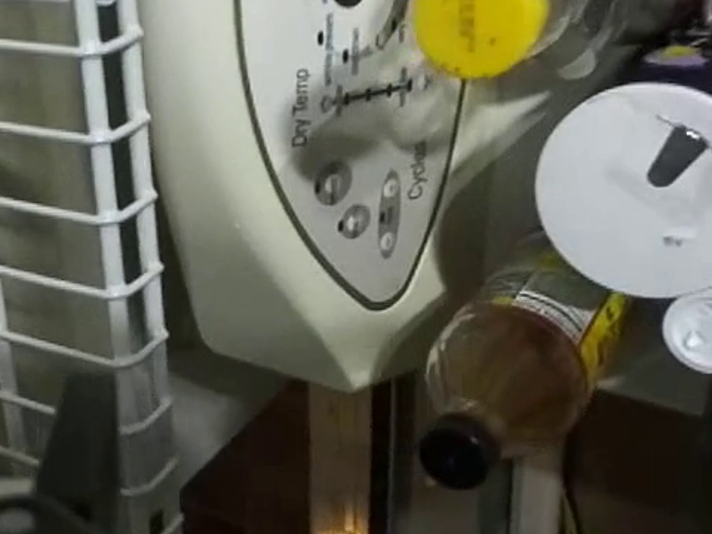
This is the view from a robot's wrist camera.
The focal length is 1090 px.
Give the depth of the point at (577, 284) relative to the camera. (in cm) Answer in JSON.
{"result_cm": 50.7}

how far is it the point at (212, 251) to the point at (476, 343)
(in cm) Answer in JSON.
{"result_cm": 13.3}

Measure how far the point at (576, 119) and the point at (189, 229) are from each other. (in cm) Answer in JSON.
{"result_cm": 18.9}

Say the depth of the point at (640, 273). (in cm) Answer in JSON.
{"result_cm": 43.5}

the depth at the point at (189, 229) in cm? Answer in JSON.
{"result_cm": 51.3}

Work out how far the point at (181, 129) is from the camera's viewpoint. (in cm) Answer in JSON.
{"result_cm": 47.6}

closer one? the point at (212, 251) / the point at (576, 119)
Answer in JSON.
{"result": "point at (576, 119)"}

quick q: the point at (476, 343) under 30 centimetres from the cam? Answer in JSON.
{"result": false}

